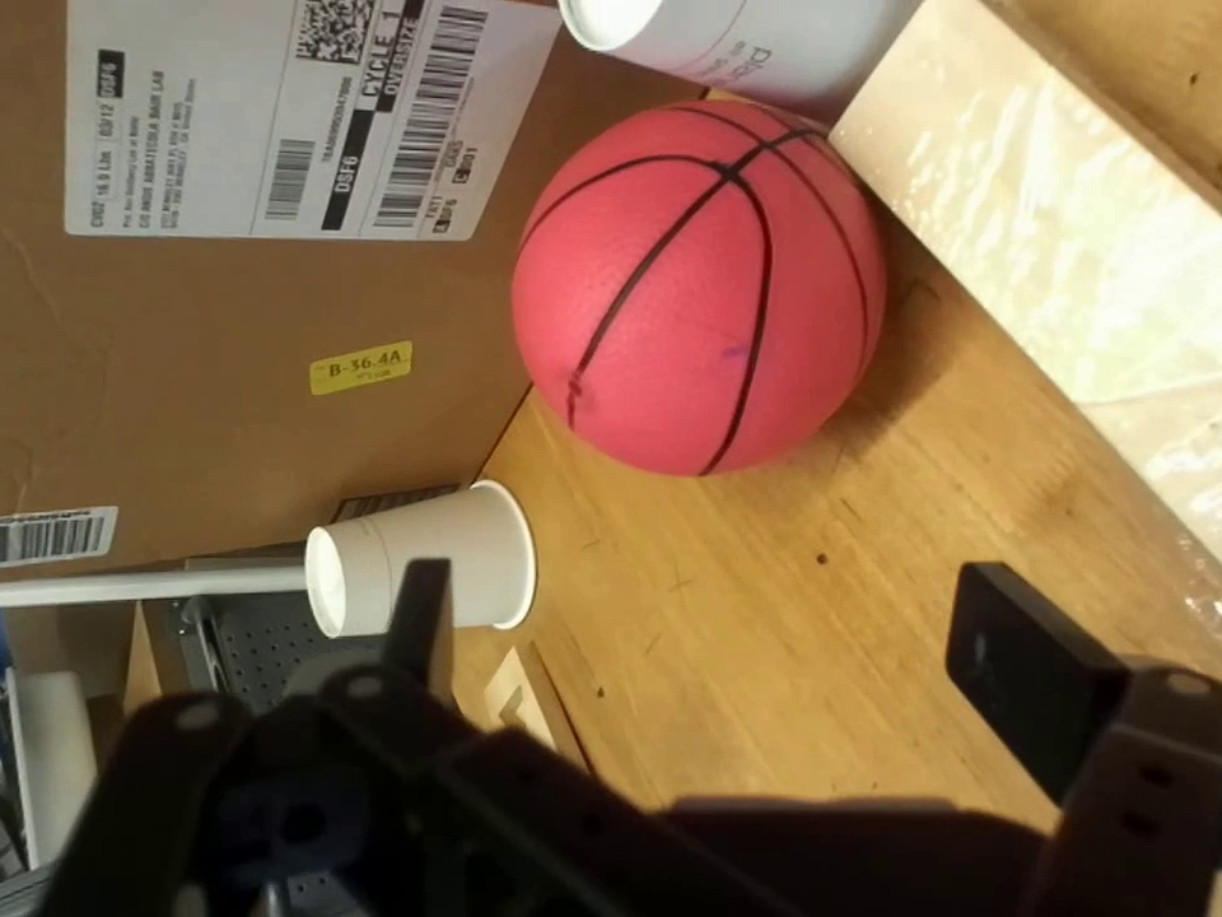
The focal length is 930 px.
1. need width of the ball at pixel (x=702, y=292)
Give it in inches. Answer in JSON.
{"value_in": 4.4}
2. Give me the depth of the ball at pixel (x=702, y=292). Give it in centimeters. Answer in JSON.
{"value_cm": 25.5}
